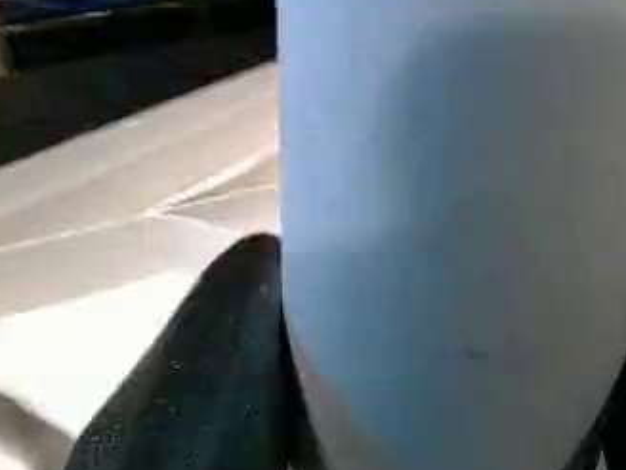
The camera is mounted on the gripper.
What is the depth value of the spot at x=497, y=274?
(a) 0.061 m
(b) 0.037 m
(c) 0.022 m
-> a
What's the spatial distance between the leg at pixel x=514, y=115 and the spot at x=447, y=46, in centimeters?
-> 0.7 cm
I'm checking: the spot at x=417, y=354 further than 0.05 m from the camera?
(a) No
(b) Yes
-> b
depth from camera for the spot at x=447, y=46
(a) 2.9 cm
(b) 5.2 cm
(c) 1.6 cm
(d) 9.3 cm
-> b
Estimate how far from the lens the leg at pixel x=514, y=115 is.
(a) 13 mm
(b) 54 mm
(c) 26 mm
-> b
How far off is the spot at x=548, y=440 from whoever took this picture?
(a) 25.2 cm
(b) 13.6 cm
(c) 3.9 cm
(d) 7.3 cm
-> d
